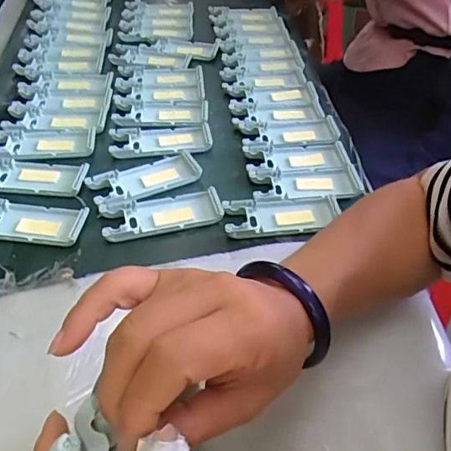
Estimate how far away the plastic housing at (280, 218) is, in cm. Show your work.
Edge pixels: (226, 215), (340, 207)
Real size ~ 10.3 cm
Size in the image = sqrt((340 - 226)**2 + (215 - 207)**2) = 114 px
Focal length ~ 490 px
Depth = focal length * real size / size in the image = 490 * 10.3 / 114 = 44.3 cm
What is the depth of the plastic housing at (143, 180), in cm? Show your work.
Edge pixels: (94, 197), (201, 168)
Real size ~ 10.7 cm
Size in the image = sqrt((201 - 94)**2 + (197 - 168)**2) = 111 px
Depth = focal length * real size / size in the image = 490 * 10.7 / 111 = 47.2 cm
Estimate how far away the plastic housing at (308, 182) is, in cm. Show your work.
Edge pixels: (267, 191), (364, 187)
Real size ~ 9.4 cm
Size in the image = sqrt((364 - 267)**2 + (191 - 187)**2) = 97 px
Depth = focal length * real size / size in the image = 490 * 9.4 / 97 = 47.5 cm
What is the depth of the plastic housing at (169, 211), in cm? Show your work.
Edge pixels: (101, 230), (222, 205)
Real size ~ 11.1 cm
Size in the image = sqrt((222 - 101)**2 + (230 - 205)**2) = 124 px
Depth = focal length * real size / size in the image = 490 * 11.1 / 124 = 43.9 cm
